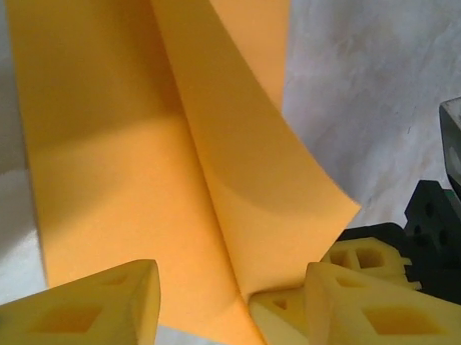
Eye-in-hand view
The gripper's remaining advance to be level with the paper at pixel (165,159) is 39 millimetres.
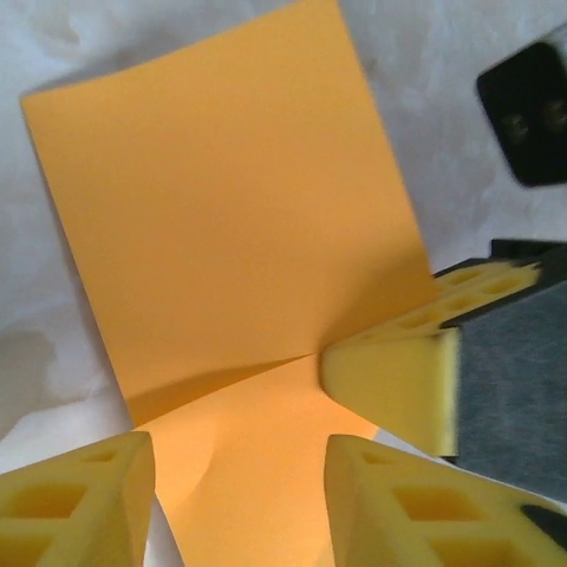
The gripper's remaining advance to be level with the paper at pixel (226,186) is 67 millimetres.
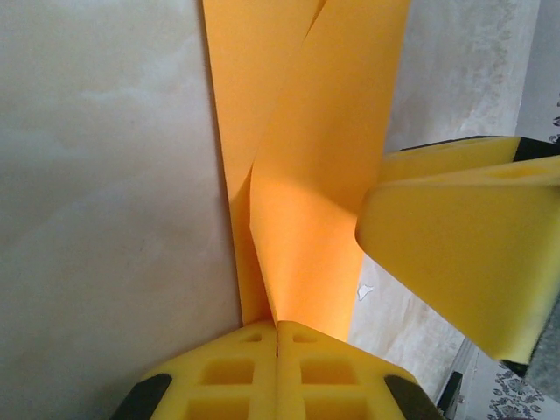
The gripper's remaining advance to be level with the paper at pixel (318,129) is 24 millimetres.
